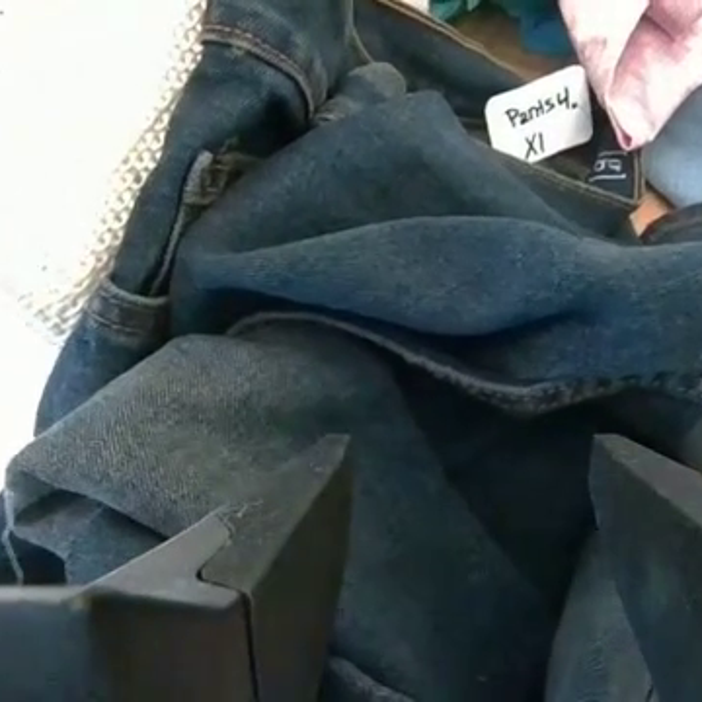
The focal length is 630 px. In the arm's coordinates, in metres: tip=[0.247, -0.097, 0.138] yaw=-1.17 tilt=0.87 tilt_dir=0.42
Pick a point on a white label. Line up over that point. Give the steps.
White label: at (539, 117)
Where the gripper would land: (469, 567)
Error right in the picture ≈ 0.040 m
Error up in the picture ≈ 0.201 m
Picture right, in the arm's axes = (cos(yaw), sin(yaw)) = (cos(-1.17), sin(-1.17)) = (0.390, -0.921)
Picture up, in the arm's axes = (-sin(yaw), cos(yaw)) = (0.921, 0.390)
Move = error right · picture right + error up · picture up = 0.040 · (0.390, -0.921) + 0.201 · (0.921, 0.390) = (0.201, 0.042) m
New position = tip + move = (0.247, -0.097) + (0.201, 0.042) = (0.448, -0.055) m
Distance to move = √(0.201² + 0.042²) = 0.205 m
Lined up before the move (within 0.02 m)? 0.205 ≥ 0.02, so no
